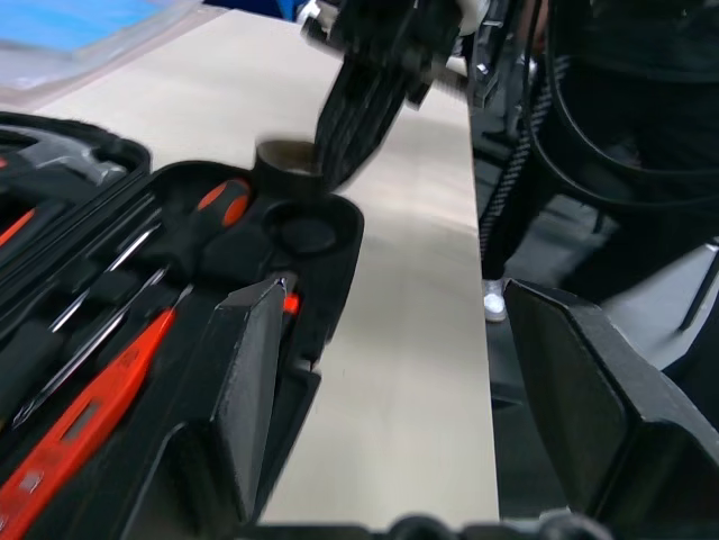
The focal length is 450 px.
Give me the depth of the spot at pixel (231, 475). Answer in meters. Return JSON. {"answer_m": 0.063}
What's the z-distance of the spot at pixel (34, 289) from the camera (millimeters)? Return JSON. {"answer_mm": 201}
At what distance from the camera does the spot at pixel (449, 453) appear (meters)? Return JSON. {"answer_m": 0.203}
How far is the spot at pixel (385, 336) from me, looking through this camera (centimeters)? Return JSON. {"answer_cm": 24.9}
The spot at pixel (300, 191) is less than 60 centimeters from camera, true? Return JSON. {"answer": true}
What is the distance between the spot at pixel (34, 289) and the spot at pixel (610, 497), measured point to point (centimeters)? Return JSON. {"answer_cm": 23.2}
